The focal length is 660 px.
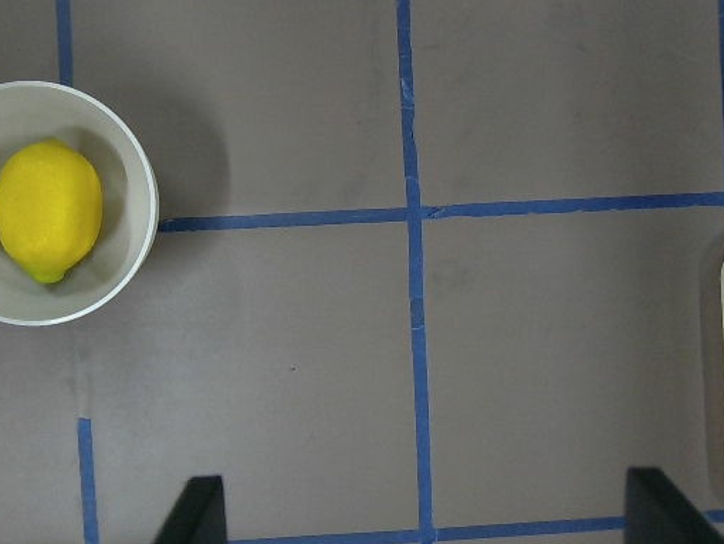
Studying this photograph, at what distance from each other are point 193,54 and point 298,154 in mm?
103

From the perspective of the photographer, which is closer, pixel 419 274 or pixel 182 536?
pixel 182 536

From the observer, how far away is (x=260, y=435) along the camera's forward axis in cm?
49.0

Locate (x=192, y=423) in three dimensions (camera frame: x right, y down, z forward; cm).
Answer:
(-12.4, 11.1, 48.9)

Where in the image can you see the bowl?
(144, 192)

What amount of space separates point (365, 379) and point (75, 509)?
0.232m

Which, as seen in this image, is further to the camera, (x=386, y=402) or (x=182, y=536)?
(x=386, y=402)

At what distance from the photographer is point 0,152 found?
0.446 metres

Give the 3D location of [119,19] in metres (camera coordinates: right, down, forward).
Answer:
(-0.173, -0.181, 0.469)

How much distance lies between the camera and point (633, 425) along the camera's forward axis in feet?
1.620

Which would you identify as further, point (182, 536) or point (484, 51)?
point (484, 51)

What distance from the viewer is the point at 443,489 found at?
0.495m

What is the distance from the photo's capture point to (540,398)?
0.492m

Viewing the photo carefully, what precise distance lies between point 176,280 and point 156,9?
0.641ft

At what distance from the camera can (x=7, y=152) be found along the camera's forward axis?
0.450m

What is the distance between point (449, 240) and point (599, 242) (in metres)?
0.111

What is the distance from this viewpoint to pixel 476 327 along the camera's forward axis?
1.600 feet

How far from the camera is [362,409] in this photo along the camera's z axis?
49.0 cm

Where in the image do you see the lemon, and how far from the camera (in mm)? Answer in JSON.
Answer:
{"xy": [47, 209], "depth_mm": 418}
